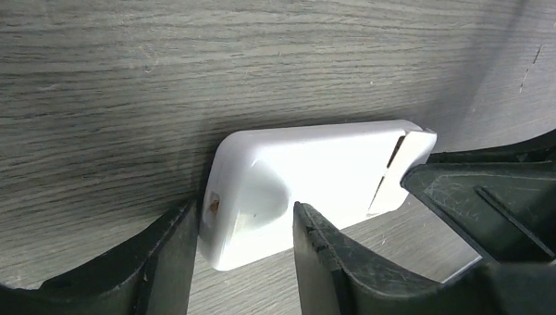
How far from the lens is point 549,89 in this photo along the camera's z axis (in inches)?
15.58

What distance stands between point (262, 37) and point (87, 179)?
0.239ft

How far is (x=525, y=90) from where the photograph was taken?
35.1 cm

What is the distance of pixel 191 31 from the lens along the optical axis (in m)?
0.117

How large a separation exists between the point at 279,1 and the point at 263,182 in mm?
63

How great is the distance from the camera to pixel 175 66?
118mm

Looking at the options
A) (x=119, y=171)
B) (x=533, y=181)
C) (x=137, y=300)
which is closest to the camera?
(x=137, y=300)

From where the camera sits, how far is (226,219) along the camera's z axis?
0.474 feet

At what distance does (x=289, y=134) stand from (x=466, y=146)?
0.217m

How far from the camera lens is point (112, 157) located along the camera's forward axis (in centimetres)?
11.8

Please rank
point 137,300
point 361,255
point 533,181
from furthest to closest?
point 533,181, point 361,255, point 137,300

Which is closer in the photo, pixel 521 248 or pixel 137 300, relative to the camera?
pixel 137 300

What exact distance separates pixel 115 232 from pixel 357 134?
11.0 centimetres

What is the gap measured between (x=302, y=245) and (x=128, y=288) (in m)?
0.062

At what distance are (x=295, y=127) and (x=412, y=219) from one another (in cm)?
19.0

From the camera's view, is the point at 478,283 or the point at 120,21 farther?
the point at 120,21

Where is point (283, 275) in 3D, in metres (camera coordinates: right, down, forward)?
(0.003, 0.066, 0.223)

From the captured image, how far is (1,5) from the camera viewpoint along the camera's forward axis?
3.26 inches

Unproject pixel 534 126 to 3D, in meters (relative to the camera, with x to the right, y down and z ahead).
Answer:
(0.261, -0.032, 0.425)

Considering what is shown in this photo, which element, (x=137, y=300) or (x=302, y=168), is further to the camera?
(x=302, y=168)

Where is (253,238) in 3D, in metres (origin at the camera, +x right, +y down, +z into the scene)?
(-0.010, 0.032, 0.157)

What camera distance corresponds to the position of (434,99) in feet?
0.800

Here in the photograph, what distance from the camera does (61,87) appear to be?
0.325 ft
